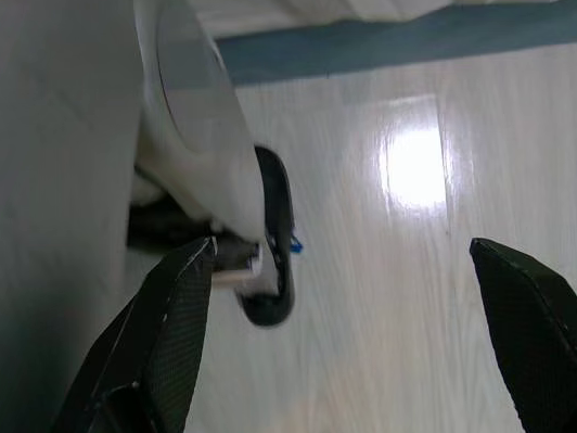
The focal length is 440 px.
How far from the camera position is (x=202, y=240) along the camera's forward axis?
0.348ft

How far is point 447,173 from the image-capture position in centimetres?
49.4

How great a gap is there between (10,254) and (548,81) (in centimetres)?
54.4

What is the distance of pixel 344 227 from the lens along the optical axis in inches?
19.77

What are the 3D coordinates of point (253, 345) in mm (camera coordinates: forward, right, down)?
(525, -41, 152)

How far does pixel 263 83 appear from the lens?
19.21 inches

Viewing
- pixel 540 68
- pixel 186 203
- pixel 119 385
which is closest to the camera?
pixel 119 385

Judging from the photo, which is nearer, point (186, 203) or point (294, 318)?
point (186, 203)

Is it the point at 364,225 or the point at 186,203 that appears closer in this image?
the point at 186,203

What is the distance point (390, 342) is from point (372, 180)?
19.6 cm

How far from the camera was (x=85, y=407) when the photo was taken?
6.5 cm

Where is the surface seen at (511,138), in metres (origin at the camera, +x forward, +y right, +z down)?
(0.482, 0.254, -0.089)

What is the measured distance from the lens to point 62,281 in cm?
9.1

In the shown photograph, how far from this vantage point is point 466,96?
0.479 metres

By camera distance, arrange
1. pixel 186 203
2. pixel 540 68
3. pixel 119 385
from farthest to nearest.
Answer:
1. pixel 540 68
2. pixel 186 203
3. pixel 119 385

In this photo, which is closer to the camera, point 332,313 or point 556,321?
point 556,321

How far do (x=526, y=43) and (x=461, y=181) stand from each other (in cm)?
16.6

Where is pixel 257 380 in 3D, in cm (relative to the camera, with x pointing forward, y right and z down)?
(53.7, -3.7, 19.7)

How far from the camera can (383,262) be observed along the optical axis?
51.1 cm

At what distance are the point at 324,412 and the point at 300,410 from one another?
2.9 cm

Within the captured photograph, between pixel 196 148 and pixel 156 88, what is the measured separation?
1.10 inches

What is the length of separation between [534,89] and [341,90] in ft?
0.718

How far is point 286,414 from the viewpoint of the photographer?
0.545 meters
